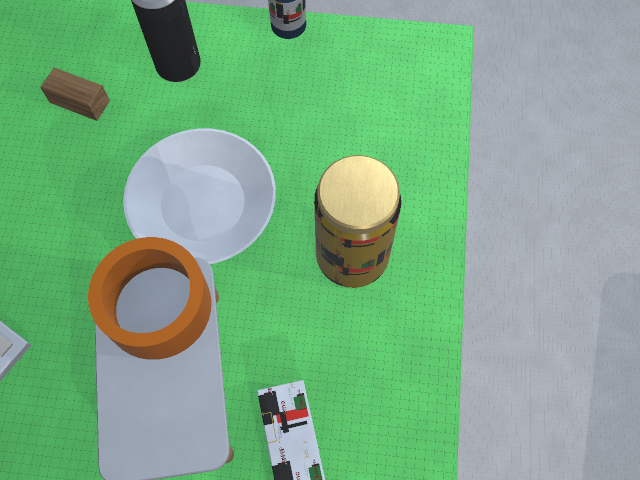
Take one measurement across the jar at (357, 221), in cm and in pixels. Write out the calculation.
True span ~ 7.1 cm
Edge pixels: (315, 221), (397, 221)
Apparent span = 397 - 315 = 82 px
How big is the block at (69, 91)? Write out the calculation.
True span ~ 6.9 cm
Edge pixels: (44, 82), (106, 105)
Apparent span = sqrt((106 - 44)**2 + (105 - 82)**2) = 66 px
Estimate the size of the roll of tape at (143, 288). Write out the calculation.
True span ~ 10.7 cm
Edge pixels: (122, 245), (176, 354)
Apparent span = sqrt((176 - 122)**2 + (354 - 245)**2) = 122 px
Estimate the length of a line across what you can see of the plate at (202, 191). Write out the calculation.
True span ~ 15.7 cm
Edge pixels: (133, 168), (270, 215)
Apparent span = sqrt((270 - 133)**2 + (215 - 168)**2) = 145 px
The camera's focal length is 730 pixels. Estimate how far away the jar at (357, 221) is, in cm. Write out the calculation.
Depth = focal length * true span / apparent span = 730 * 7.1 / 82 = 63.2 cm
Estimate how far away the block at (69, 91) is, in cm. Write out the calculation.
Depth = focal length * true span / apparent span = 730 * 6.9 / 66 = 76.3 cm
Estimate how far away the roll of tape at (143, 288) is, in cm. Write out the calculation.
Depth = focal length * true span / apparent span = 730 * 10.7 / 122 = 64.0 cm
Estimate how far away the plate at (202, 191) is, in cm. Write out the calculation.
Depth = focal length * true span / apparent span = 730 * 15.7 / 145 = 79.0 cm
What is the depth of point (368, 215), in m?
0.610
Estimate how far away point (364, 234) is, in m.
0.621
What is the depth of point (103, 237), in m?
0.770
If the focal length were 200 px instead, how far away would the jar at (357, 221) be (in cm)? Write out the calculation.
Depth = focal length * true span / apparent span = 200 * 7.1 / 82 = 17.3 cm
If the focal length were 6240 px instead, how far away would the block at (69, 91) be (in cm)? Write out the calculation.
Depth = focal length * true span / apparent span = 6240 * 6.9 / 66 = 652.4 cm
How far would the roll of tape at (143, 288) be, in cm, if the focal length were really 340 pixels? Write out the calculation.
Depth = focal length * true span / apparent span = 340 * 10.7 / 122 = 29.8 cm
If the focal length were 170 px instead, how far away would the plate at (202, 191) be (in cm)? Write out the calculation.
Depth = focal length * true span / apparent span = 170 * 15.7 / 145 = 18.4 cm
